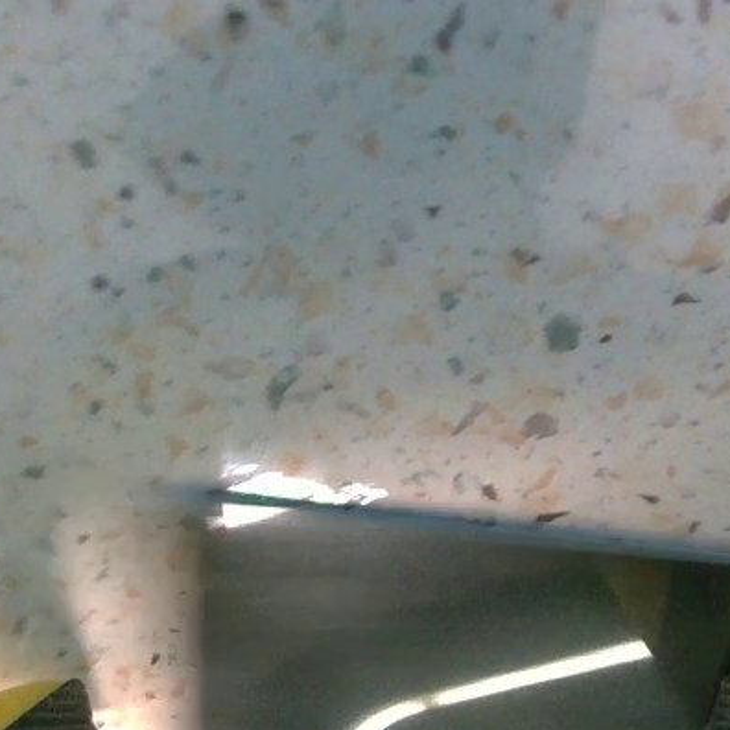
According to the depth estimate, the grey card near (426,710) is 9.7 cm from the camera.
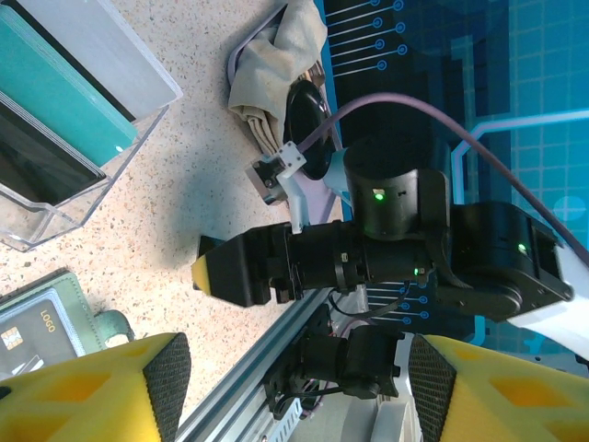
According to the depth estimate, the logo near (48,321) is 22.6 cm from the camera.
